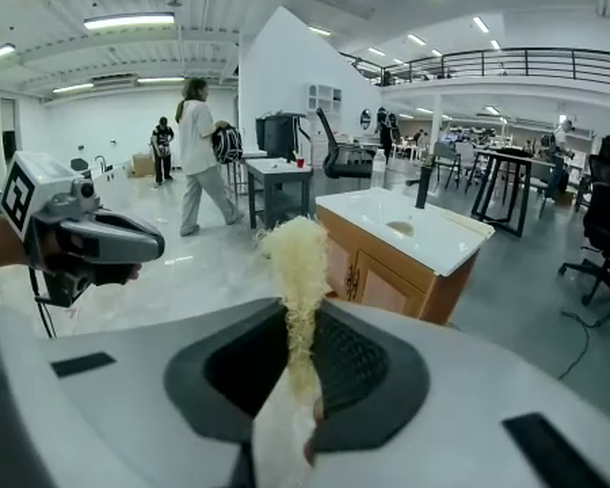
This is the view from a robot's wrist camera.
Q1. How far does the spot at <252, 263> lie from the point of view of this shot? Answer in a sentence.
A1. The camera sees the spot at <252, 263> at a depth of 1.76 m.

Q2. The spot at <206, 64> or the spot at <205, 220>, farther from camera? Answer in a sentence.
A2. Between the spot at <206, 64> and the spot at <205, 220>, the greater distance from the camera belongs to the spot at <206, 64>.

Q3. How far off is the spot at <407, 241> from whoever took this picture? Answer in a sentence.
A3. The z-distance from the camera to the spot at <407, 241> is 0.58 m.

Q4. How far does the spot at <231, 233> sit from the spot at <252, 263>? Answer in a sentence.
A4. The segment joining the spot at <252, 263> and the spot at <231, 233> has a length of 0.64 m.

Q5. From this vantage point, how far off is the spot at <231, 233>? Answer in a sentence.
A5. The range from the camera to the spot at <231, 233> is 2.21 m.

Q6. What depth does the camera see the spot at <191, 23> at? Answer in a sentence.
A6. The range from the camera to the spot at <191, 23> is 1.75 m.

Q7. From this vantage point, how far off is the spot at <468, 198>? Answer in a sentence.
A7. The spot at <468, 198> appears at a camera distance of 2.54 m.

